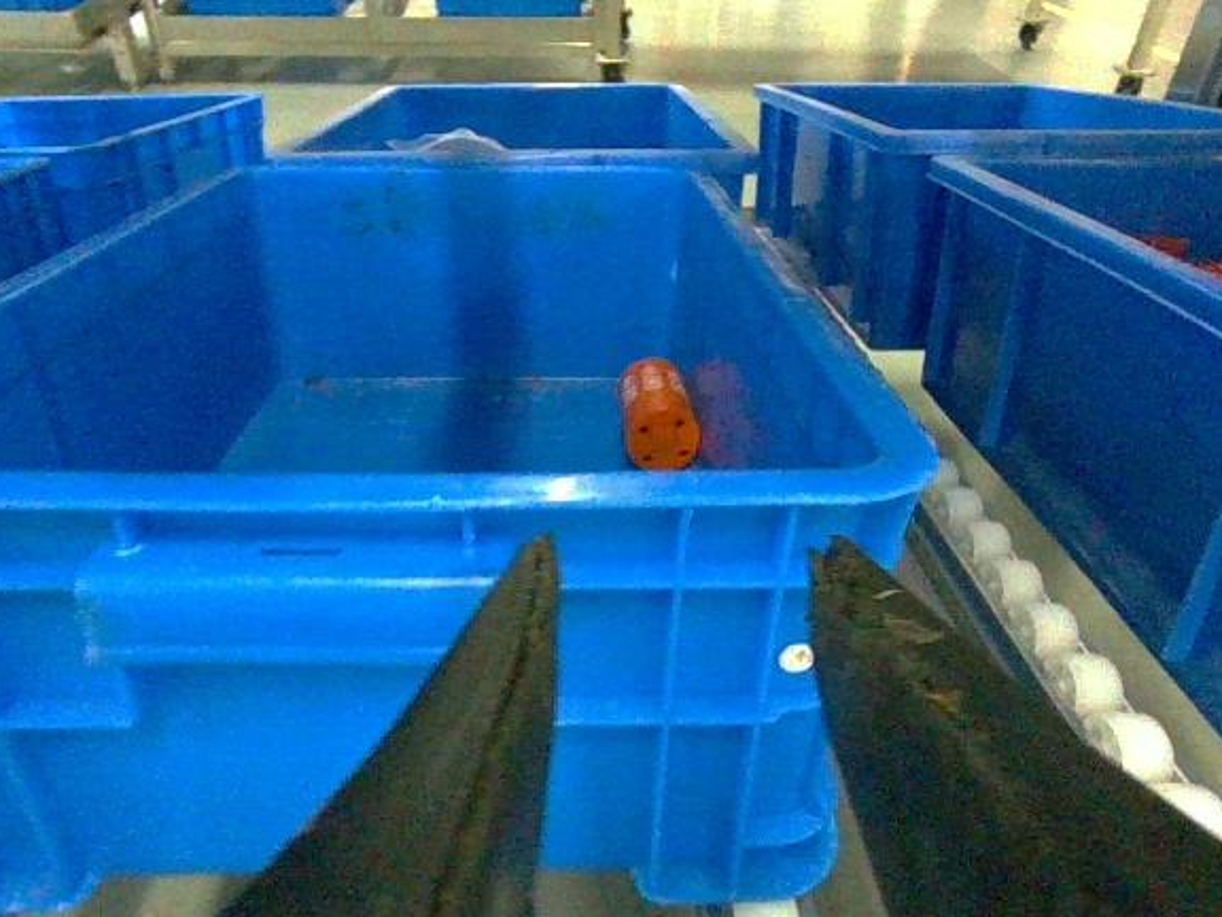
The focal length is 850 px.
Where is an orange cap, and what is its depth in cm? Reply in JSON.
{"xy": [662, 434], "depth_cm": 48.4}
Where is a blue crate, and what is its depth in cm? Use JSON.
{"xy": [404, 376], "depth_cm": 62.7}
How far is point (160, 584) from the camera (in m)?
0.20
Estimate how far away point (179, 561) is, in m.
0.20
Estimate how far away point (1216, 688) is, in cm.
34.8
